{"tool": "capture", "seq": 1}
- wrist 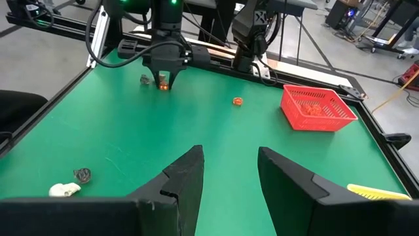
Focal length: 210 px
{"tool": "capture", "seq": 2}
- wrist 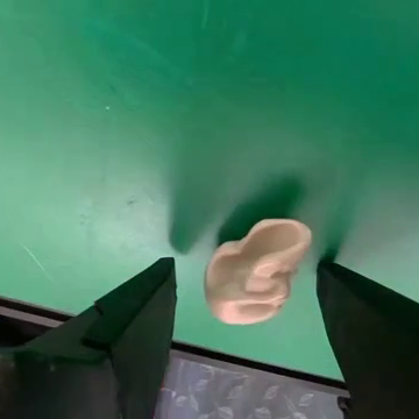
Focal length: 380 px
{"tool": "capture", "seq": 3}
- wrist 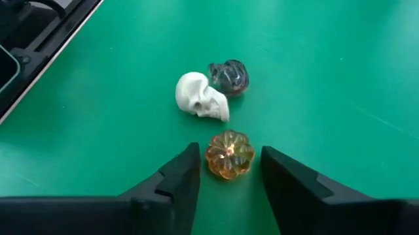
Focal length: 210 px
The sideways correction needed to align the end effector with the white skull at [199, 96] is 0.7 inches to the left.
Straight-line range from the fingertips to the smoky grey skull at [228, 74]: 1.7 inches.
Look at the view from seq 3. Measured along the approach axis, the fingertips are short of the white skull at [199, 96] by 0.5 inches.
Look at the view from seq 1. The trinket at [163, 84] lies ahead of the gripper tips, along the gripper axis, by 15.7 inches.
